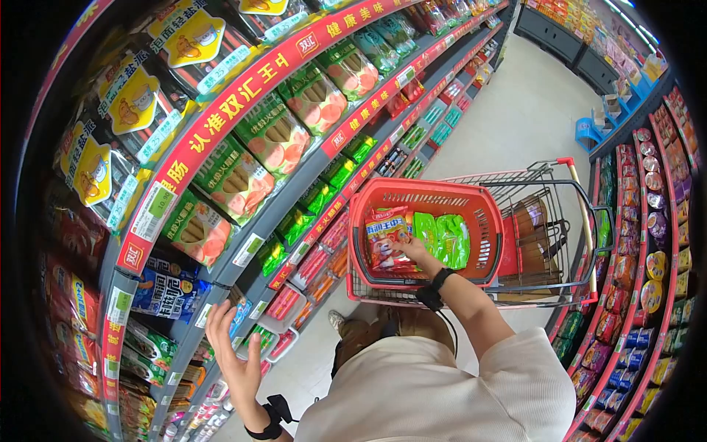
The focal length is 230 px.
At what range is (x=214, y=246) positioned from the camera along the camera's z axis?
38.7cm

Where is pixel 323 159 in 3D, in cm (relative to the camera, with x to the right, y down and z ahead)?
(-8.3, -13.4, 47.9)

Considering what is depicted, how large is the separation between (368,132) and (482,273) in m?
0.59

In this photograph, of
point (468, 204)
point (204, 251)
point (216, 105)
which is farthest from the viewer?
point (468, 204)

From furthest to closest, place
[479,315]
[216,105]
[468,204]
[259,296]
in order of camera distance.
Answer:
[468,204] > [259,296] > [479,315] > [216,105]

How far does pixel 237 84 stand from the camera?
21.3cm

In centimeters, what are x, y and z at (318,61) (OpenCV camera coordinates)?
(-9.5, -35.1, 40.2)

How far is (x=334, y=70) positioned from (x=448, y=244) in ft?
2.18

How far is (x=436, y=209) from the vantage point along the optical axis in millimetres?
786

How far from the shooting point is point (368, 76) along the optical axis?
454mm

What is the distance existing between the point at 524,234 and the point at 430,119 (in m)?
0.72

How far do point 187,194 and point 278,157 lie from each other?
19.6cm

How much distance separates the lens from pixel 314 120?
42.7cm

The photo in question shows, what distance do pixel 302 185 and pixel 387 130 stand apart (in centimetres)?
40.3

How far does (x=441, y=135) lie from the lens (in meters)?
1.25

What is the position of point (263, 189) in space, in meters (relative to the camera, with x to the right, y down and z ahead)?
(-0.192, -0.062, 0.415)

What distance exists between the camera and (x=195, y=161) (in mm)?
221

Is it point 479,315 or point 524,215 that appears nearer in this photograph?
point 479,315

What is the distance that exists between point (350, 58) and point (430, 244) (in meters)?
0.64

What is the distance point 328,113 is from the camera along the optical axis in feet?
1.43

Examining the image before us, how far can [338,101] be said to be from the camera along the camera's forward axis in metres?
0.44

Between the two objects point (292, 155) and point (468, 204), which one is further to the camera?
point (468, 204)

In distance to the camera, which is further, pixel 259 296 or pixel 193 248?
pixel 259 296
